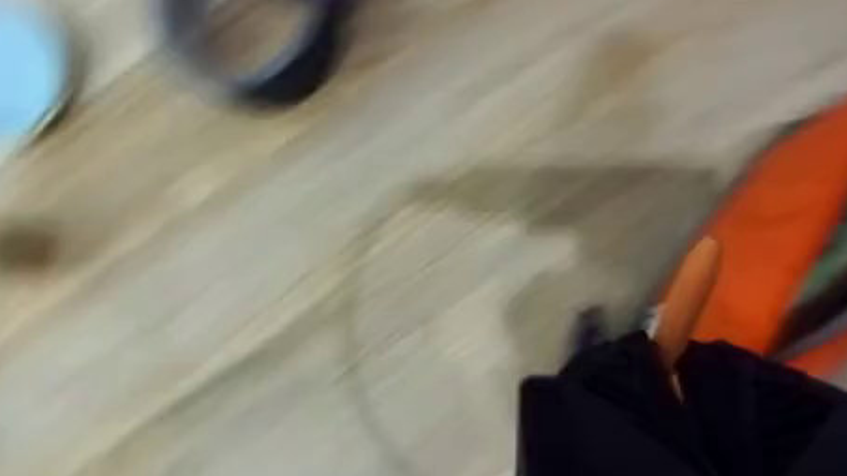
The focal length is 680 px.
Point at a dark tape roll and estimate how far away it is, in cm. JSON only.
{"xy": [293, 75], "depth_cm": 37.5}
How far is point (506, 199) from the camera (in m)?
0.402
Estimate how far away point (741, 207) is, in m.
0.339
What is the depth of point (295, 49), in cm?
35.9
